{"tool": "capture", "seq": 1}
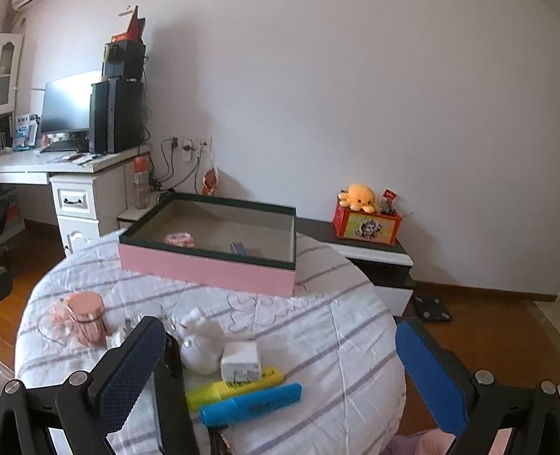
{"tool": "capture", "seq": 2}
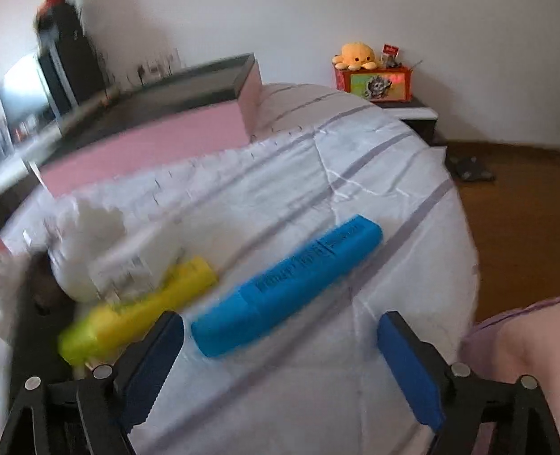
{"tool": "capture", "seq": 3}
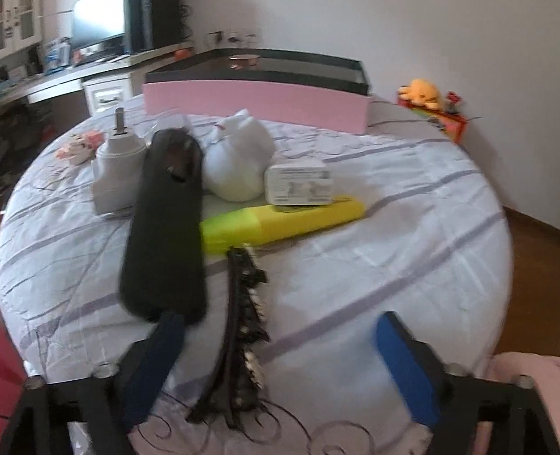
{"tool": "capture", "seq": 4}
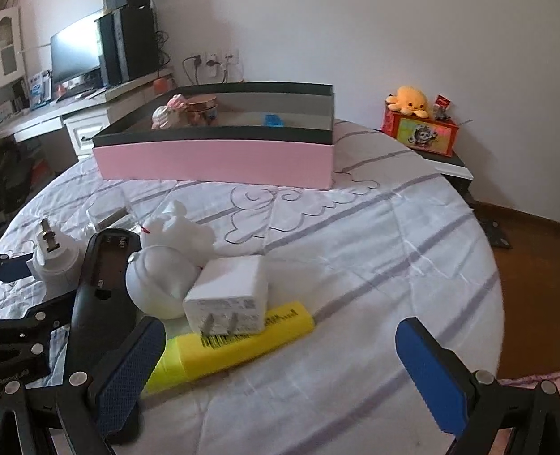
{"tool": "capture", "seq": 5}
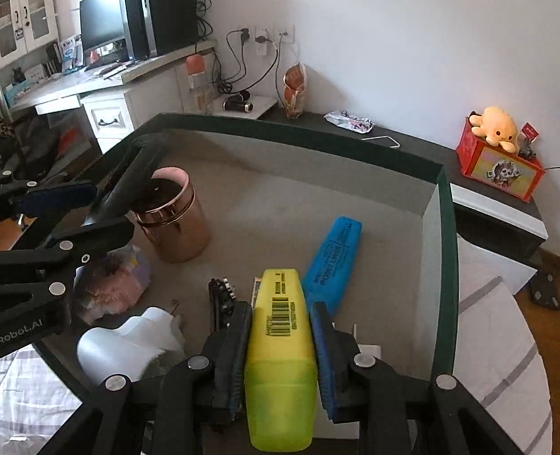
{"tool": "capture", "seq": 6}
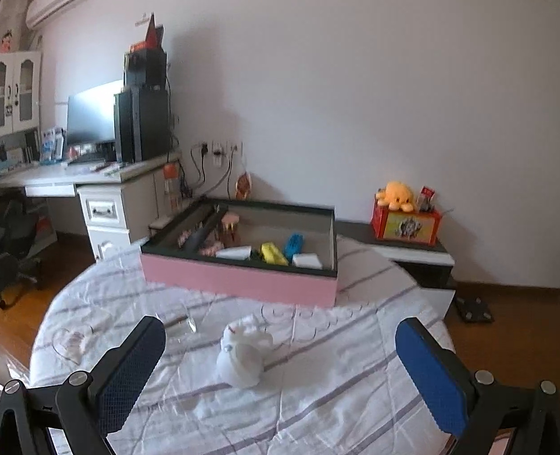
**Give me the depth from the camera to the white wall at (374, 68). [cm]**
about 115.9 cm

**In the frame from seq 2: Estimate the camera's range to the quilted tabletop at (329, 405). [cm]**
about 8.6 cm

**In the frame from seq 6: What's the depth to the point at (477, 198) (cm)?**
about 129.4 cm

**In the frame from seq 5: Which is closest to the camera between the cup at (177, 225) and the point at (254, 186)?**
the cup at (177, 225)

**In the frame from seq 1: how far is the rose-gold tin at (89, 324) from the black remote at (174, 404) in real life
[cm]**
about 13.4 cm

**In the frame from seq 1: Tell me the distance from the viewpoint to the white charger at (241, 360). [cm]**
about 24.3 cm

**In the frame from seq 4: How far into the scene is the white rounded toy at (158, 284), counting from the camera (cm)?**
about 13.3 cm

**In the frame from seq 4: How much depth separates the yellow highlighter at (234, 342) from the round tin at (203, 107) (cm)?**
about 20.7 cm

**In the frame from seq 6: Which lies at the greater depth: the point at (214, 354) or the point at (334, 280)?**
the point at (334, 280)

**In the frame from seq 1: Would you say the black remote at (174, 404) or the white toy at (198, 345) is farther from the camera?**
the white toy

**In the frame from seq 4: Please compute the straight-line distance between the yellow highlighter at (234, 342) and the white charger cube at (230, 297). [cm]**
about 2.5 cm

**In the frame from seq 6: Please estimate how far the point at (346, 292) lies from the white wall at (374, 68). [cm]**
about 124.3 cm

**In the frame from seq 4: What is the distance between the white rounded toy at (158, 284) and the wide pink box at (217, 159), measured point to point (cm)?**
about 15.6 cm

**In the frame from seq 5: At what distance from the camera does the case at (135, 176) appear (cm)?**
about 14.8 cm

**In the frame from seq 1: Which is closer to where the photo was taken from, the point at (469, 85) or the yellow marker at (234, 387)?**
the yellow marker at (234, 387)

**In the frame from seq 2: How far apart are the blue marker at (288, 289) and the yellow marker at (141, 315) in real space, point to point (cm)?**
about 7.5 cm

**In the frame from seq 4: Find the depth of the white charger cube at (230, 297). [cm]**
about 12.6 cm

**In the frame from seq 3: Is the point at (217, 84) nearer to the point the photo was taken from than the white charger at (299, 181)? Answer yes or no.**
no

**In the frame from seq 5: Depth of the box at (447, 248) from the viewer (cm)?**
about 13.9 cm

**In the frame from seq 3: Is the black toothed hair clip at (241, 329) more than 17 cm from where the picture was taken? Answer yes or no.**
no

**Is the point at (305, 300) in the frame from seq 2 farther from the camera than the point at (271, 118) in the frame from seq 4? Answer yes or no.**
no

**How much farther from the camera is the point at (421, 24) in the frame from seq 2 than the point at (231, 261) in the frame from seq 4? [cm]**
78.4 cm

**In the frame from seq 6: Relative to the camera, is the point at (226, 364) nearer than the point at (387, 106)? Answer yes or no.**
yes

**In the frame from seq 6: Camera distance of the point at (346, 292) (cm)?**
about 37.4 cm

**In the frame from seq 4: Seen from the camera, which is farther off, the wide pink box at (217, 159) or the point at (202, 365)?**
the wide pink box at (217, 159)

